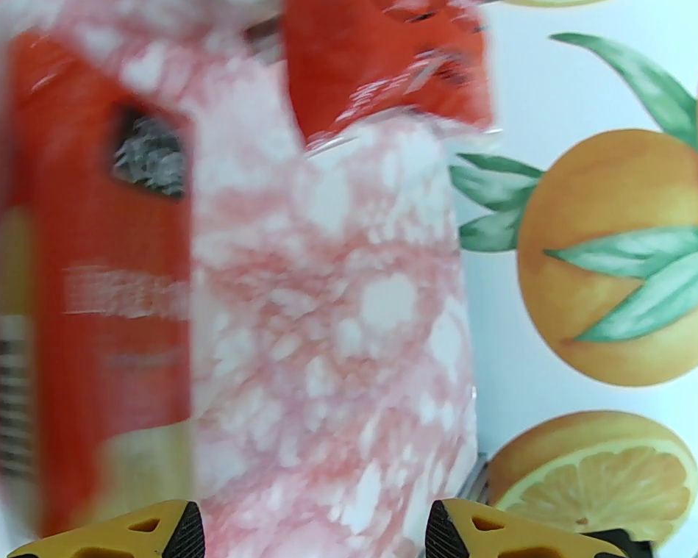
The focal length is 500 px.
What's the camera's distance to the spot at pixel x=211, y=390?
A: 0.188 m
B: 0.100 m
C: 0.354 m
A
I'd like to know the distance between the spot at pixel x=211, y=390 and the spot at pixel x=476, y=396.
A: 0.223 m
B: 0.427 m
B
Between the spot at pixel x=476, y=396 and the spot at pixel x=319, y=308, which is nearer the lens?
A: the spot at pixel x=476, y=396
B: the spot at pixel x=319, y=308
B
So how far away from us is the spot at pixel x=562, y=166 in this picture?
A: 0.893 m
B: 1.718 m
C: 0.465 m
D: 3.303 m
C
depth of the spot at pixel x=637, y=282
A: 0.446 m
B: 3.953 m
C: 0.922 m
D: 1.909 m
A
Does the spot at pixel x=365, y=54 lie beyond 0.07 m of the camera?
A: Yes
B: No
A
